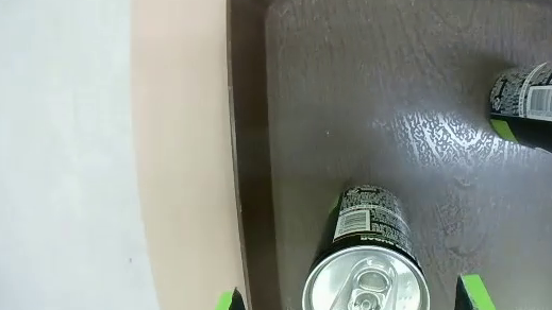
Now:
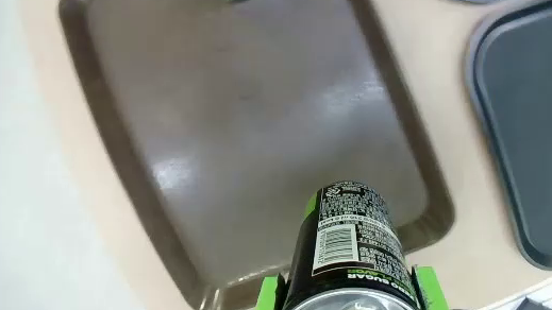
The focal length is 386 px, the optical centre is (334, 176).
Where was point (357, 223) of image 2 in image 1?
moved
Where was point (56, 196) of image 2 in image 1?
[106, 231]
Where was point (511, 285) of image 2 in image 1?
out of view
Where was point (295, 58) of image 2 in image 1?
[531, 234]
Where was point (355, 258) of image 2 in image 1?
moved
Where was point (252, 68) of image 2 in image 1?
[486, 224]
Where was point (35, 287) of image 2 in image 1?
[21, 297]
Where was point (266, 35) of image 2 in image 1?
[518, 195]
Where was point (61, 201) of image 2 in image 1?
[111, 240]
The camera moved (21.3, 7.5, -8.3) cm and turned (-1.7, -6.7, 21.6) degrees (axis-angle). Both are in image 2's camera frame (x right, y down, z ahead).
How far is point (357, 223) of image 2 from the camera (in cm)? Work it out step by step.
Same point in image 1: it moved, so can't triangulate
Depth by eye ≈ 16.7 cm
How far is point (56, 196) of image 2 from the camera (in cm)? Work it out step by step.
Same point in image 1: (106, 231)
Lens distortion: too large to triangulate
Depth by eye ≈ 39.2 cm
